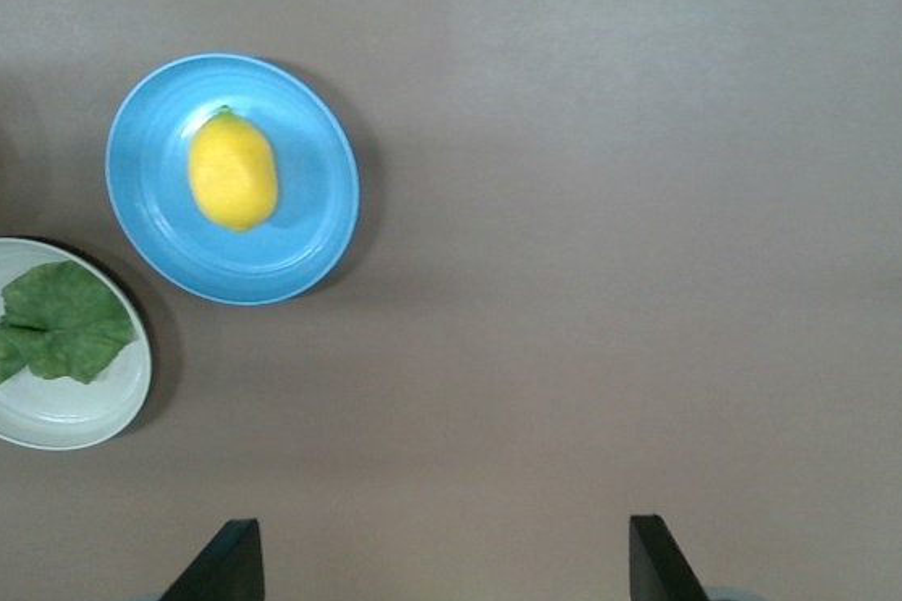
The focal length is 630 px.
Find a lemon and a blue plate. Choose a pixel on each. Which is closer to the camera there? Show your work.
Lemon: at (231, 170), depth ~ 45.1 cm
Blue plate: at (264, 264), depth ~ 52.6 cm
Depths: 45.1 < 52.6
Closer to the camera: lemon
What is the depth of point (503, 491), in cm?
61.0
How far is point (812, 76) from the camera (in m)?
0.485
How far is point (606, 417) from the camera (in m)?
0.583
